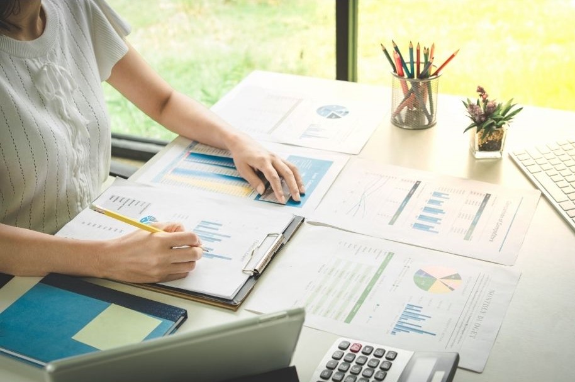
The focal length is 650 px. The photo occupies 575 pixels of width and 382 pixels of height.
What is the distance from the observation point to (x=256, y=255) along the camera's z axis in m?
1.14

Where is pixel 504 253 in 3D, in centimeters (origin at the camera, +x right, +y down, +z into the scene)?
(38, 11, 114)

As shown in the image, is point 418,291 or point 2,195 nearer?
point 418,291

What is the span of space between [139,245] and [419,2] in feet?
7.62

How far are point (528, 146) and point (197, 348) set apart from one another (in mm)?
992

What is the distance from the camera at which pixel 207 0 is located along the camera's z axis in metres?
3.56

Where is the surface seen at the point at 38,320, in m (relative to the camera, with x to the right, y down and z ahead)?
(-0.39, 0.20, 1.03)

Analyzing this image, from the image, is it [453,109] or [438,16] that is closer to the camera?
[453,109]

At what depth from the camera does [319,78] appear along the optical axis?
183 centimetres

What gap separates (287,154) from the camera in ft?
4.87

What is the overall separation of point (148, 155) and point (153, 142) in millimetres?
105

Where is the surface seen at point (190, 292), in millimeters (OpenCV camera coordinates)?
(-159, 167, 1074)

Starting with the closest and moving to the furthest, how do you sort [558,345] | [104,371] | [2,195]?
[104,371] < [558,345] < [2,195]

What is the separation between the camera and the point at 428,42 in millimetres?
3152

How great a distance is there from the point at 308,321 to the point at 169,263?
254mm

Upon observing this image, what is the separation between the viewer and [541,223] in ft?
4.00

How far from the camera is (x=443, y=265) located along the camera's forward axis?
112 cm

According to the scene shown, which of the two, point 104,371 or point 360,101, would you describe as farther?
point 360,101

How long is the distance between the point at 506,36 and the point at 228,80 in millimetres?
1506

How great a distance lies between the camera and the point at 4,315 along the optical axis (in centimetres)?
104

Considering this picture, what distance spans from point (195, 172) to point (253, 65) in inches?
92.5

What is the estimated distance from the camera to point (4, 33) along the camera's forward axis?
1.30m

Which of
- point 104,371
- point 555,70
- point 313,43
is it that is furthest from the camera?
point 313,43
